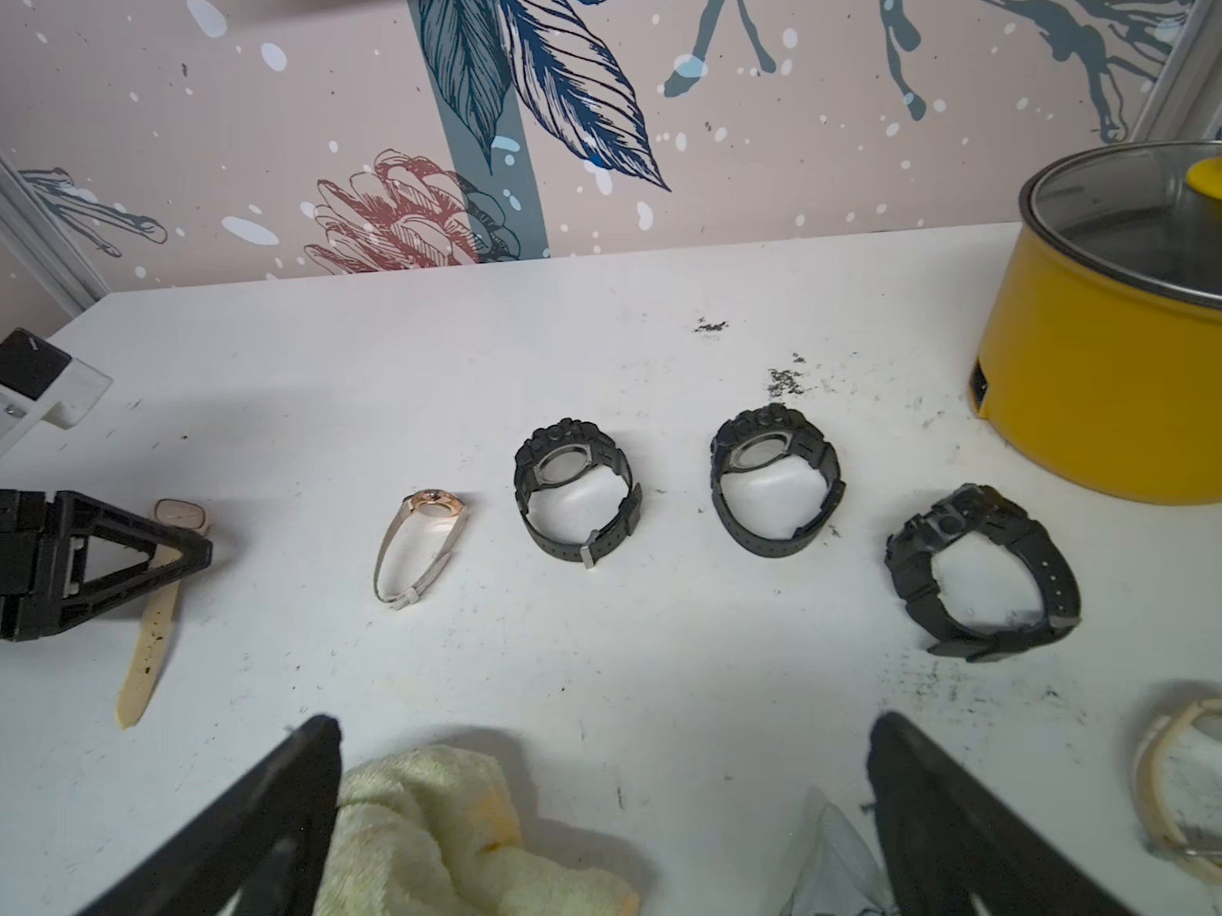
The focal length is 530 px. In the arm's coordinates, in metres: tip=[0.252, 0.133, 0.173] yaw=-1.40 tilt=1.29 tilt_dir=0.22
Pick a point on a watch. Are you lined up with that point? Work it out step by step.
Watch: pixel (973, 508)
Where the gripper would land, going straight down: (674, 908)
Error right in the image ≈ 0.153 m
Error up in the image ≈ 0.127 m
Image right, in the arm's axes = (cos(yaw), sin(yaw)) = (cos(-1.40), sin(-1.40)) = (0.170, -0.985)
Image up, in the arm's axes = (-sin(yaw), cos(yaw)) = (0.985, 0.170)
Move = error right × image right + error up × image up = 0.153 × (0.170, -0.985) + 0.127 × (0.985, 0.170) = (0.151, -0.129) m
Target = tip + move = (0.252, 0.133) + (0.151, -0.129) = (0.403, 0.004) m
Distance to move = √(0.151² + (-0.129)²) = 0.199 m
Lined up (within 0.02 m)? 0.199 ≥ 0.02, so no
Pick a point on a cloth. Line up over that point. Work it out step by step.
Cloth: pixel (428, 855)
Where the gripper would land, going straight down: (674, 908)
Error right in the image ≈ -0.075 m
Error up in the image ≈ 0.005 m
Image right, in the arm's axes = (cos(yaw), sin(yaw)) = (cos(-1.40), sin(-1.40)) = (0.170, -0.985)
Image up, in the arm's axes = (-sin(yaw), cos(yaw)) = (0.985, 0.170)
Move = error right × image right + error up × image up = -0.075 × (0.170, -0.985) + 0.005 × (0.985, 0.170) = (-0.008, 0.075) m
Target = tip + move = (0.252, 0.133) + (-0.008, 0.075) = (0.244, 0.208) m
Distance to move = √((-0.008)² + 0.075²) = 0.075 m
Lined up before moving (within 0.02 m)? 0.075 ≥ 0.02, so no
